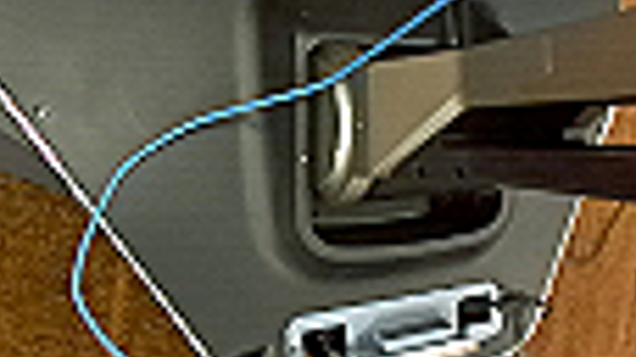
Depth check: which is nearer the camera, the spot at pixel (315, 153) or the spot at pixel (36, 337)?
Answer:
The spot at pixel (315, 153).
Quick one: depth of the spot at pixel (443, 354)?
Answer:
Approximately 0.44 metres.
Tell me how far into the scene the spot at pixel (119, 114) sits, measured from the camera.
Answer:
Approximately 0.38 metres.
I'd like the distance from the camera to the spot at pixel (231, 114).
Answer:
Approximately 0.37 metres.
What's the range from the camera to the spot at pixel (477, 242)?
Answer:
Approximately 0.45 metres.
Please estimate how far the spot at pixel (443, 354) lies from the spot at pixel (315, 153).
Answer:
Approximately 0.22 metres.
